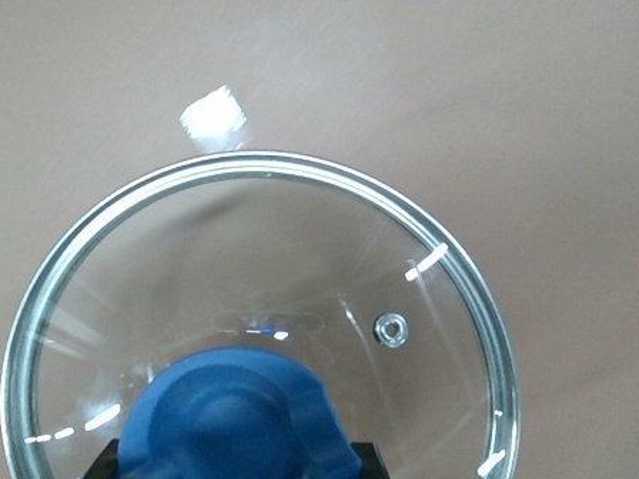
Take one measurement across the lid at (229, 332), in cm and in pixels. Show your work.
True size ≈ 16.2 cm
Opposite edges: (17, 313), (513, 359)
Size in pixels = √((513 - 17)² + (359 - 313)²) = 498 px
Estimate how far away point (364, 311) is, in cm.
28.7
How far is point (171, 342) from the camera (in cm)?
28.6
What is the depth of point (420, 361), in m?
0.292
